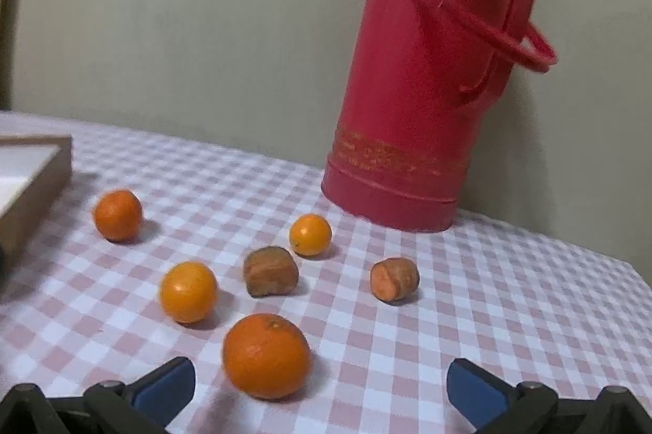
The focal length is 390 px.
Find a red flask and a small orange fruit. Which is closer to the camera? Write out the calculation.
Red flask: at (445, 30), depth ≈ 28.0 cm
Small orange fruit: at (266, 356), depth ≈ 16.7 cm
Comparison: 16.7 < 28.0
Closer: small orange fruit
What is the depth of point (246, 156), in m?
0.480
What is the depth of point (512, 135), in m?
0.450
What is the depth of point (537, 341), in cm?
26.6
